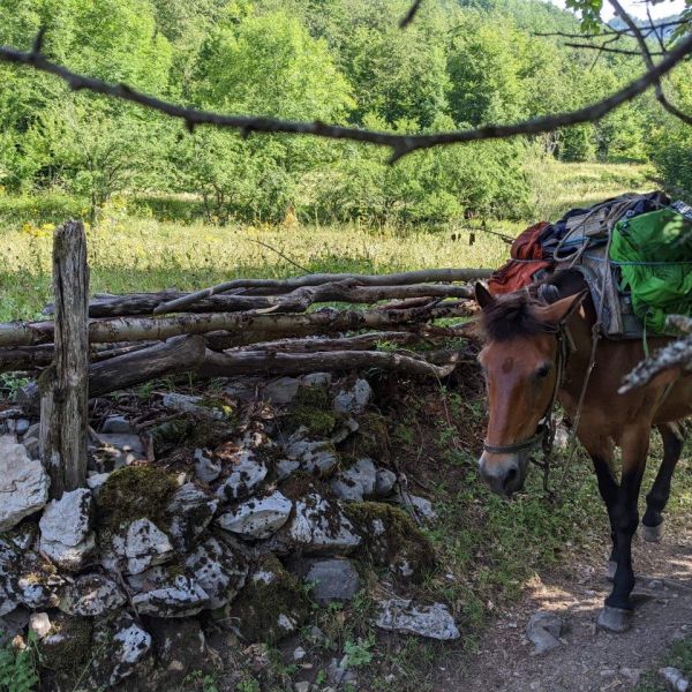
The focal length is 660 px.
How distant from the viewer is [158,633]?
3.49 meters

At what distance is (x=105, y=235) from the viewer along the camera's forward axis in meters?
11.4

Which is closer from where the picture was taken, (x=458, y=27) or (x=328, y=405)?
(x=328, y=405)

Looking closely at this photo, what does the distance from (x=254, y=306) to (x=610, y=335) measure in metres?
2.37

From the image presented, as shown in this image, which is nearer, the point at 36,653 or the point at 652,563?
the point at 36,653

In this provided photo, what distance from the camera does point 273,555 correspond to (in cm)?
386

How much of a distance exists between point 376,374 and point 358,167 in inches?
628

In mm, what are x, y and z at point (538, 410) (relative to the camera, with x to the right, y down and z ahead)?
(926, 309, 3201)

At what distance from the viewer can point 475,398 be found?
578 centimetres

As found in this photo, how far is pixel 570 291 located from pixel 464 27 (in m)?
61.3

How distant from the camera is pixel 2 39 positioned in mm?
21609

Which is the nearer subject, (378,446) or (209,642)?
(209,642)

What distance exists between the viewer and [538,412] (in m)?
3.20

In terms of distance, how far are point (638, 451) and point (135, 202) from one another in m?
20.5

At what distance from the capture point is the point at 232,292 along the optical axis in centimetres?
514

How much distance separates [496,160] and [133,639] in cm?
2119

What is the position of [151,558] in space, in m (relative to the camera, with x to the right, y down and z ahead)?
(-1.03, 1.13, 3.53)

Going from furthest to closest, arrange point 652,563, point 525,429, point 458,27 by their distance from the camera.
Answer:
point 458,27 > point 652,563 > point 525,429

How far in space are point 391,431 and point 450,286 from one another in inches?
56.6

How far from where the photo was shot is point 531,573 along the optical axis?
439 centimetres

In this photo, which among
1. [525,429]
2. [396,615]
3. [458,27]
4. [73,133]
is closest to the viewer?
[525,429]

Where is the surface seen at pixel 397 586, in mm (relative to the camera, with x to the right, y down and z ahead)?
(312, 1461, 4035)

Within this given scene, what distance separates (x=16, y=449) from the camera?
3578 millimetres
